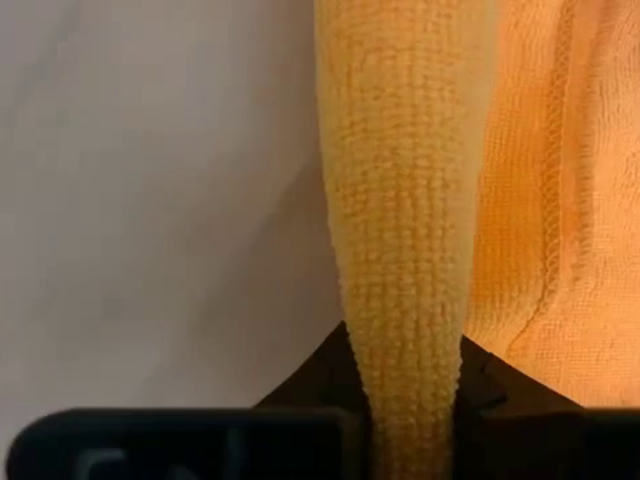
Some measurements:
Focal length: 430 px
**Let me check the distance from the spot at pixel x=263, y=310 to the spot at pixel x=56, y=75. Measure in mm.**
About 75mm apart.

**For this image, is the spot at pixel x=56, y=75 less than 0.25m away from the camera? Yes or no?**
yes

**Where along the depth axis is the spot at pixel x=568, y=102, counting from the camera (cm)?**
12.8cm, roughly.

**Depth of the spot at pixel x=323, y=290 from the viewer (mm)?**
Depth: 123mm.

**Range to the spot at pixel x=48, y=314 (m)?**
The spot at pixel x=48, y=314 sits about 0.109m away.

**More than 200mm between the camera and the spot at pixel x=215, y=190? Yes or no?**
no

